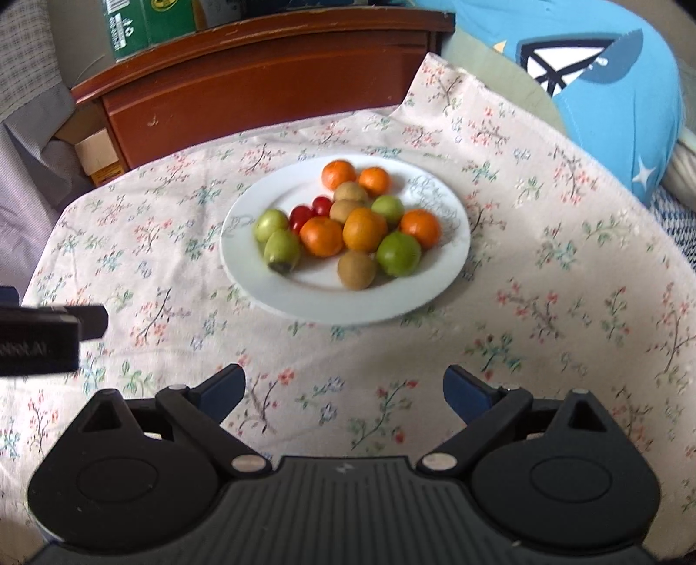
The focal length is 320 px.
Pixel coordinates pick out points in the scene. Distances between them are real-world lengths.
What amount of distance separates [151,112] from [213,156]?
4.26 inches

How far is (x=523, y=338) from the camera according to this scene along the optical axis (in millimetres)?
194

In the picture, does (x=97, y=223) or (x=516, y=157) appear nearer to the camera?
(x=516, y=157)

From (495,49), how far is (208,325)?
1.236 feet

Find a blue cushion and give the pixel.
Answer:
[609, 87]

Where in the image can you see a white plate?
[304, 299]

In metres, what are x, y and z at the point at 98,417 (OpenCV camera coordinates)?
(-0.065, 0.033, 0.063)

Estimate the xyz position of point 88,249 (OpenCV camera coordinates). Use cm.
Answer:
(-29.4, -4.9, 28.5)

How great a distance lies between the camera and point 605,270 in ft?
0.654

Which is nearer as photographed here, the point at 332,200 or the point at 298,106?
the point at 332,200

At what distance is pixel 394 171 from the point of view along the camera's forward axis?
0.299 metres

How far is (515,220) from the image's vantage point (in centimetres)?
26.8

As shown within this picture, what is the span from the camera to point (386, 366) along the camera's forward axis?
7.52 inches

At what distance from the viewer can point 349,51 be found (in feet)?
1.038

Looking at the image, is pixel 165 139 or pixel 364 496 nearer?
pixel 364 496

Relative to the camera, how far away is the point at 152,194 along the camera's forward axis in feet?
1.083

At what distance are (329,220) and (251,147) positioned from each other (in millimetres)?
194

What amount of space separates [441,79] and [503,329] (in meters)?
0.299

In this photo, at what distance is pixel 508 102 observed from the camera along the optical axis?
0.796 ft
